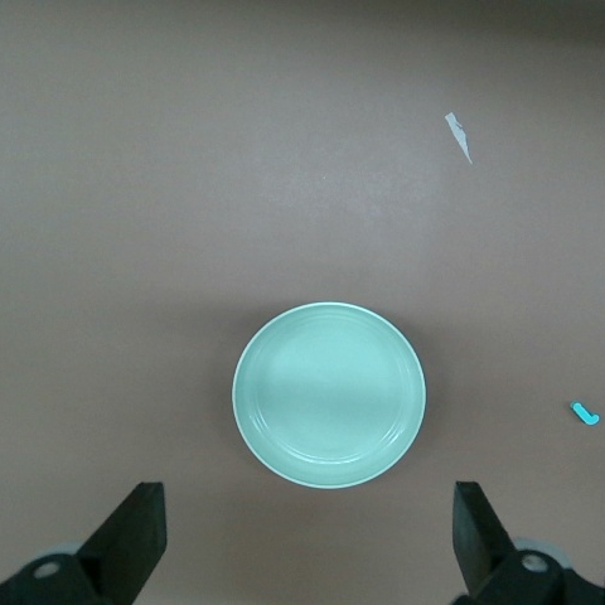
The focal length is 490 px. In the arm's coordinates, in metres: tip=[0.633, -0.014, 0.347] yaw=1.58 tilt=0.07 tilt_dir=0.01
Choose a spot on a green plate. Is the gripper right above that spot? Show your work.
Green plate: at (328, 393)
Where the gripper would land: (331, 314)
Error right in the image ≈ -0.006 m
Error up in the image ≈ -0.086 m
Image right, in the arm's axes = (cos(yaw), sin(yaw)) = (cos(1.58), sin(1.58)) = (-0.009, 1.000)
Image up, in the arm's axes = (-sin(yaw), cos(yaw)) = (-1.000, -0.009)
Move = error right × image right + error up × image up = -0.006 × (-0.009, 1.000) + (-0.086) × (-1.000, -0.009) = (0.086, -0.005) m
Goal = tip + move = (0.633, -0.014) + (0.086, -0.005) = (0.719, -0.019) m
Length of the move = √(0.086² + (-0.005)²) = 0.086 m
Lined up (within 0.02 m)? 0.086 ≥ 0.02, so no
